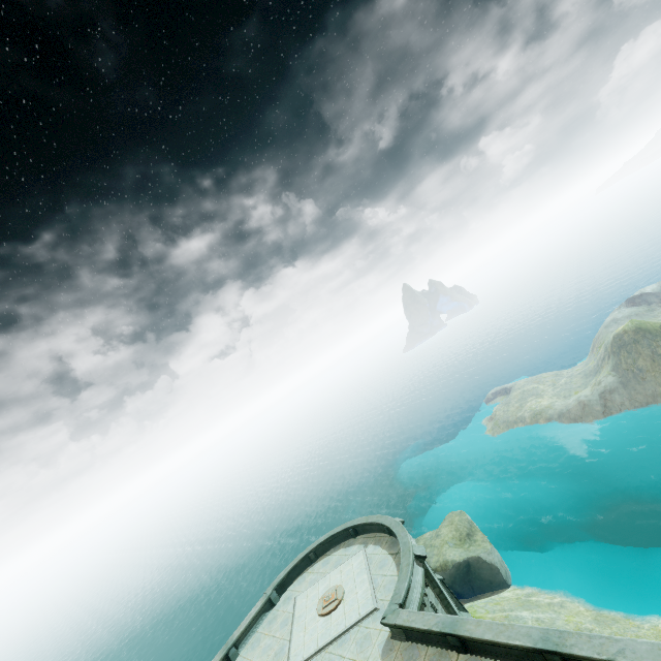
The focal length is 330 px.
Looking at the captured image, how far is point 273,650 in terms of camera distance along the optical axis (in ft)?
63.0

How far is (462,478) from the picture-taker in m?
47.7

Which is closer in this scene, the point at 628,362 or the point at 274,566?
the point at 628,362

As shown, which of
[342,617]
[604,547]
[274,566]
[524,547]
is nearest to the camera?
[342,617]

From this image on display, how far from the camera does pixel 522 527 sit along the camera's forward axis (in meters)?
34.9

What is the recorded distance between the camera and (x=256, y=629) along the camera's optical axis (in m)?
21.8

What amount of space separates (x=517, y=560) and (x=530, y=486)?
10.5 meters

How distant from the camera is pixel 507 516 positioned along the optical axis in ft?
119

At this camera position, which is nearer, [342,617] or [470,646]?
[470,646]

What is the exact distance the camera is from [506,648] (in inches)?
450

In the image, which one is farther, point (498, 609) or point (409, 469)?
point (409, 469)

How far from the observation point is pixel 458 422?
7756 centimetres

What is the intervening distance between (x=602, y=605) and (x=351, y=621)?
55.8 feet

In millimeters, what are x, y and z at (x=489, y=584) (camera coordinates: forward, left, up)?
(25875, -12412, -19851)

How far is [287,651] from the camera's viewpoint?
18422mm

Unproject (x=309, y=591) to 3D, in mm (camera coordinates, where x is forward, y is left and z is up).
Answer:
(22047, 1412, -17396)

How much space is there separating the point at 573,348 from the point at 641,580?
6788 cm

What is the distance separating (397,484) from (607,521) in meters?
35.6

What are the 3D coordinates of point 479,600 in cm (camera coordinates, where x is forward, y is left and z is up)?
(2481, -1120, -2028)

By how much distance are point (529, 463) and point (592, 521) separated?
9.70 meters

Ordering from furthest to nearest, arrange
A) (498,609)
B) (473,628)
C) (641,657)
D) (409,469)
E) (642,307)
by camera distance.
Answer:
1. (409,469)
2. (642,307)
3. (498,609)
4. (473,628)
5. (641,657)

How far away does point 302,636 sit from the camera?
18609 mm

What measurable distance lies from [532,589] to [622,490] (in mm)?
15822
